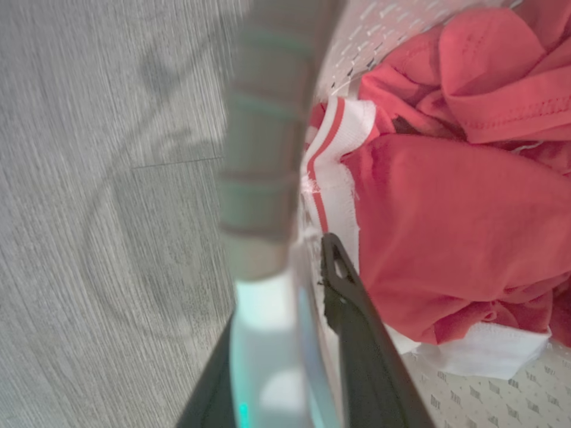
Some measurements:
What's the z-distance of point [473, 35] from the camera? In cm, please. About 12.4cm.
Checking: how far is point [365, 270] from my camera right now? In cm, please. About 15.0cm.
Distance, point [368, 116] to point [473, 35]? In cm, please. About 6.3cm.
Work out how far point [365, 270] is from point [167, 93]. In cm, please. About 15.7cm.
